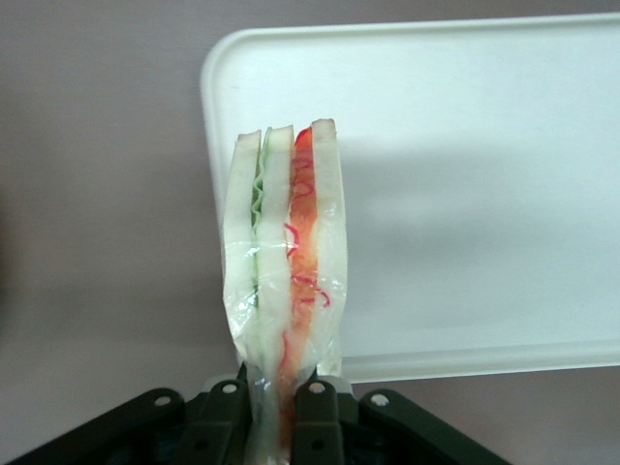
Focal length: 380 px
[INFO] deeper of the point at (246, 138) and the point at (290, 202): The point at (246, 138).
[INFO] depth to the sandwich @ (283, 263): 13.9cm.
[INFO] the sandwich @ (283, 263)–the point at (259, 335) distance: 2.7cm.
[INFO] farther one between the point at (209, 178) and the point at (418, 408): The point at (209, 178).
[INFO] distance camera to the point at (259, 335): 13.3cm.
